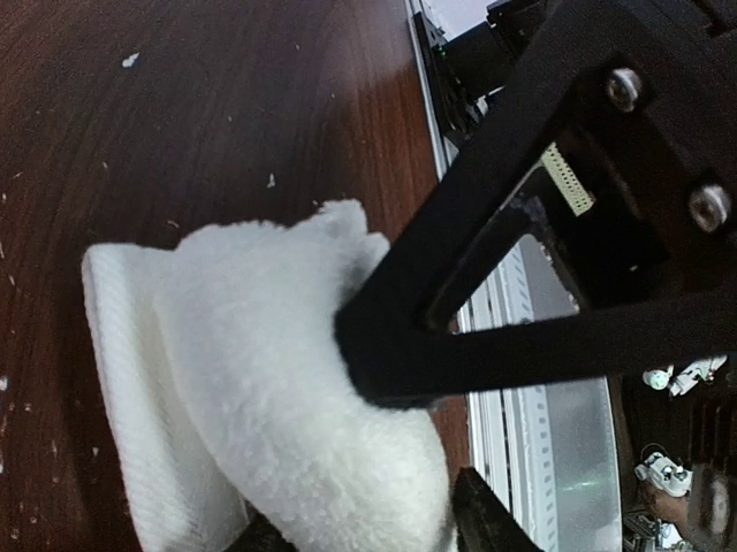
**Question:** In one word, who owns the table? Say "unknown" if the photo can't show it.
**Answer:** Unknown

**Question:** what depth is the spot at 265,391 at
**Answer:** 6.3 cm.

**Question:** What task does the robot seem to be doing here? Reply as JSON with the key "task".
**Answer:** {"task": "gripping or handling a piece of cloth on a table"}

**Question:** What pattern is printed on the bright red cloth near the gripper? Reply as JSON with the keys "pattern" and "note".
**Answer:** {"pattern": null, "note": "The cloth near the gripper is plain white, not bright red, and no printed pattern is visible on it."}

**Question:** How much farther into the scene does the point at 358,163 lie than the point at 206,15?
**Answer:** 5.2 cm.

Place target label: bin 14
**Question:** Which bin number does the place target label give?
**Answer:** The label gives bin 14.

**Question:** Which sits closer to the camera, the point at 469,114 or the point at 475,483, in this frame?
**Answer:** The point at 475,483.

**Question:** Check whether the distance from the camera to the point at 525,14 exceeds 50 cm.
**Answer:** No.

